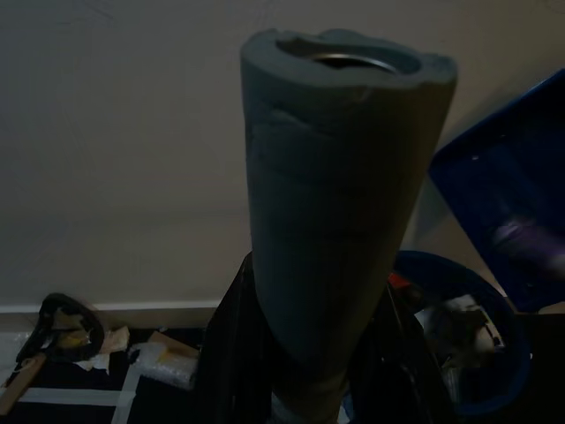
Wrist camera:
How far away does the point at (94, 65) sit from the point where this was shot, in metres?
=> It's 0.425 metres away.
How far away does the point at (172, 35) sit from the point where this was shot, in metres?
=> It's 0.402 metres away.
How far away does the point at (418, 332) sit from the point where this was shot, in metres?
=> It's 0.066 metres away.
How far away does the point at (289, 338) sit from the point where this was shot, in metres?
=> It's 0.065 metres away.
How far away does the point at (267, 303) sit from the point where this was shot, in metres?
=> It's 0.065 metres away.
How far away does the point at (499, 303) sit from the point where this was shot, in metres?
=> It's 0.559 metres away.
